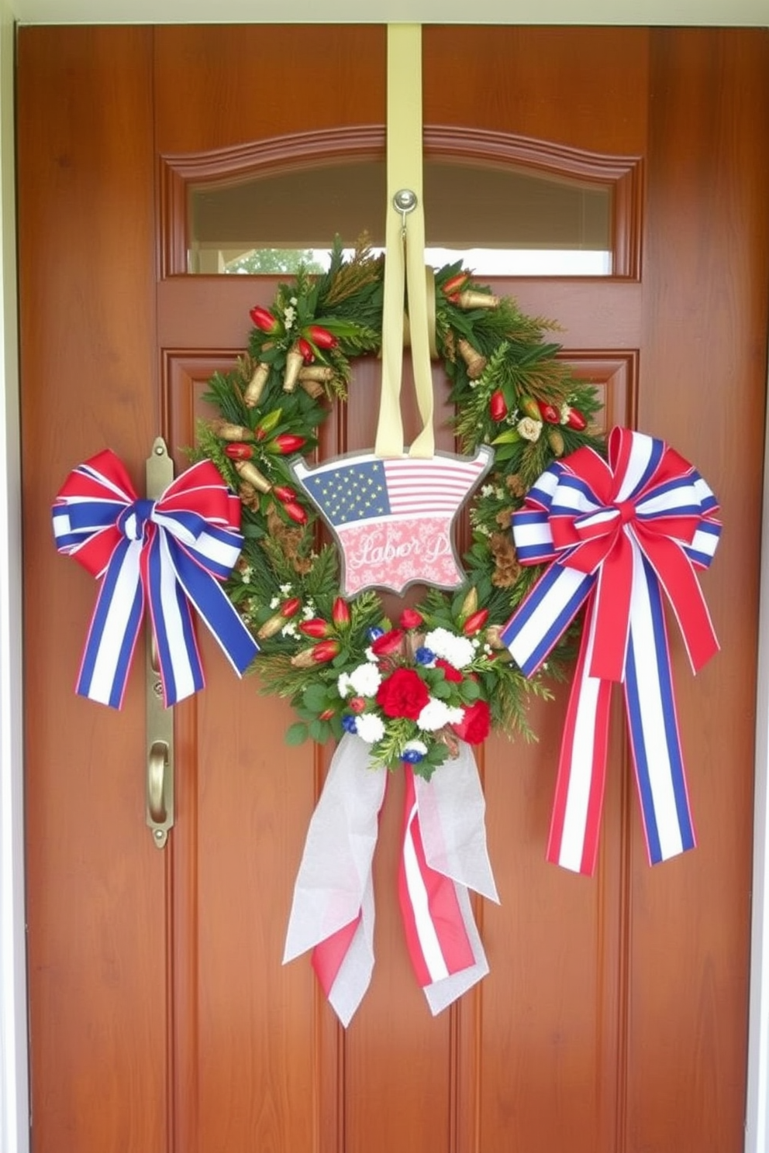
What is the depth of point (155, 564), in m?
1.122
